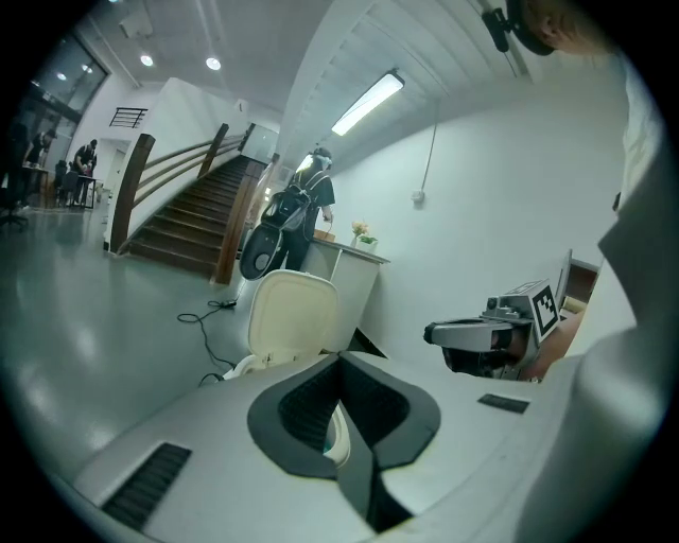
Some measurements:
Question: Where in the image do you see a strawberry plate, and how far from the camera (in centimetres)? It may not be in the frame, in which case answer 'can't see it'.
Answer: can't see it

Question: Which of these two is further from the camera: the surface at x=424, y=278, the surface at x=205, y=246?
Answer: the surface at x=205, y=246

